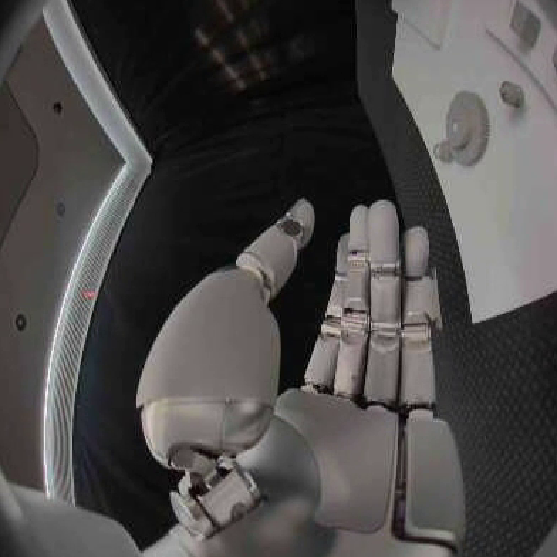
**How much further from the lens than the point at (309, 112) is the point at (165, 115)? No need to be exact. Reply in plain English.**
22 centimeters more distance.

**camera to the point at (182, 139) distance pls
No need to be exact. Reply in plain English.**
It's roughly 138 centimeters from the lens.

**How far does the camera sit from the point at (327, 168)? No need to be exact. Reply in plain English.**
It's roughly 83 centimeters from the lens.

**The point at (353, 115) — depth? No need to be exact. Reply in plain English.**
The camera is 89 centimeters from the point at (353, 115).

**What's the distance to the point at (297, 137) from the camera position? No need to be exact. Reply in plain English.**
Roughly 96 centimeters.

**Guess how far the point at (131, 358) is from the lens. No need to be exact. Reply in plain English.**
91 centimeters or so.

**Checking: how far is the point at (353, 115) from the point at (131, 358)? No need to be exact. Reply in plain English.**
Estimated: 166 centimeters.

